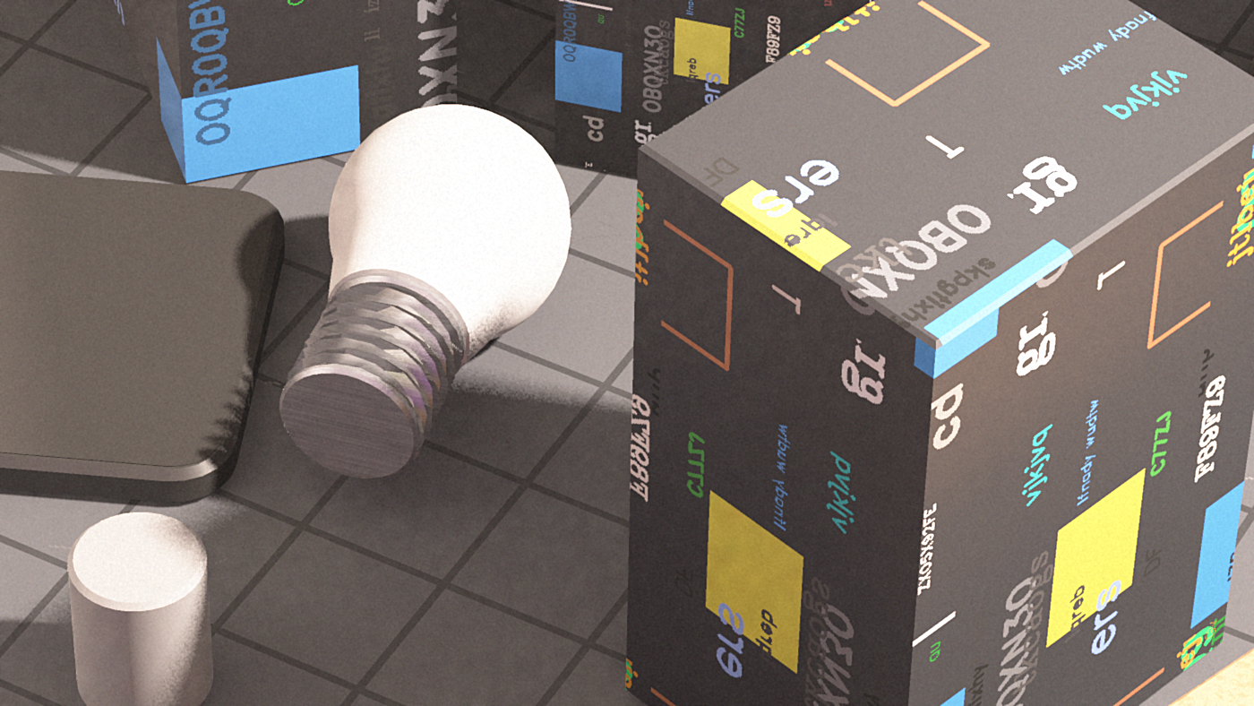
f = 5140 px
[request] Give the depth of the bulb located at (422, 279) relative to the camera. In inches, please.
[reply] 34
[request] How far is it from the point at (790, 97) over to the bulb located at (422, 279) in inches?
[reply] 5
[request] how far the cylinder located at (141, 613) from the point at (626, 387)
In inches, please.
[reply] 5
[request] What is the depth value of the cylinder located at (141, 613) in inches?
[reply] 32
